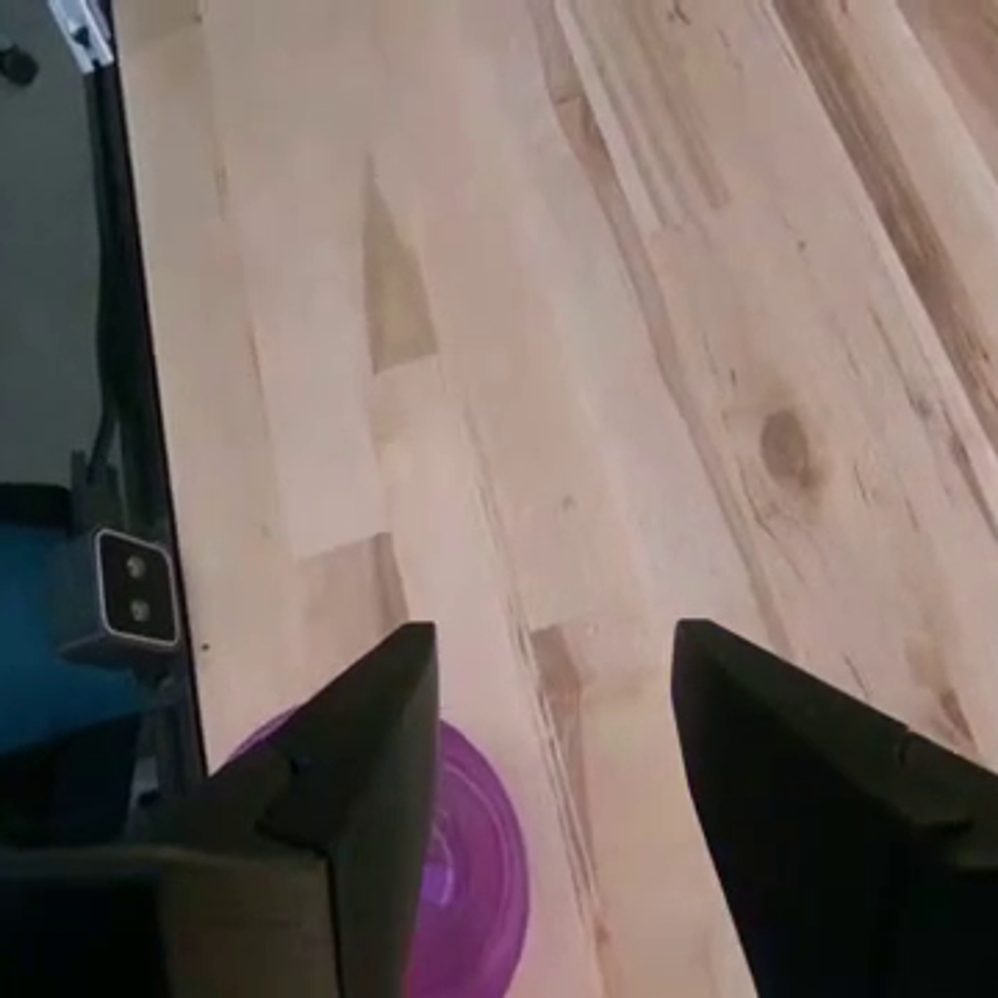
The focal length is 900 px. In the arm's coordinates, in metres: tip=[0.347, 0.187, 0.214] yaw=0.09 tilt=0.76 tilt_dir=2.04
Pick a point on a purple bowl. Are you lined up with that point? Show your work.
Purple bowl: at (464, 830)
Spot straight below the gripper: (734, 759)
Gap right in the picture ≈ -0.096 m
Gap up in the picture ≈ -0.025 m
Picture right, in the arm's axes = (cos(yaw), sin(yaw)) = (cos(0.09), sin(0.09)) = (0.996, 0.090)
Picture up, in the arm's axes = (-sin(yaw), cos(yaw)) = (-0.090, 0.996)
Move = gap right · picture right + gap up · picture up = -0.096 · (0.996, 0.090) + (-0.025) · (-0.090, 0.996) = (-0.093, -0.034) m
Goal = tip + move = (0.347, 0.187) + (-0.093, -0.034) = (0.254, 0.153) m
Length of the move = √((-0.093)² + (-0.034)²) = 0.099 m
Lined up (within 0.02 m)? 0.099 ≥ 0.02, so no
